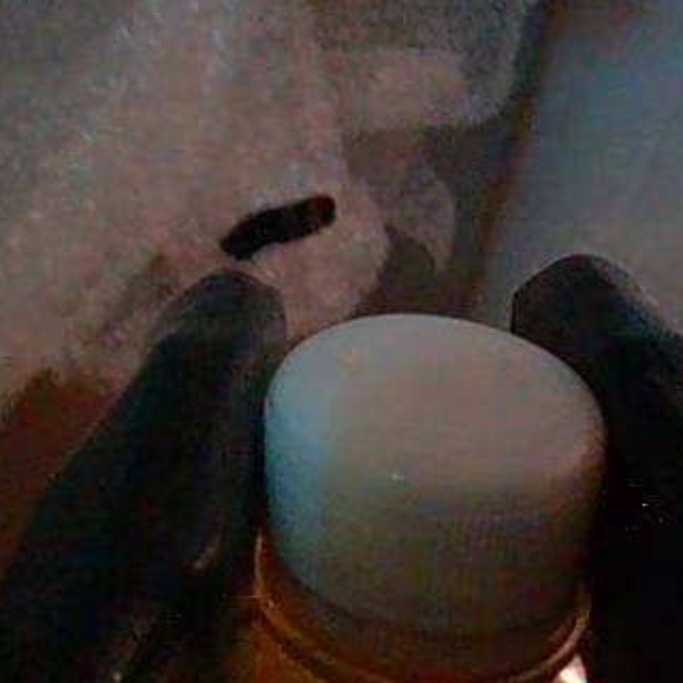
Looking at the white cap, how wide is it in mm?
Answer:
Around 25 mm.
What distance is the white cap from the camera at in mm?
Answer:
Around 64 mm.
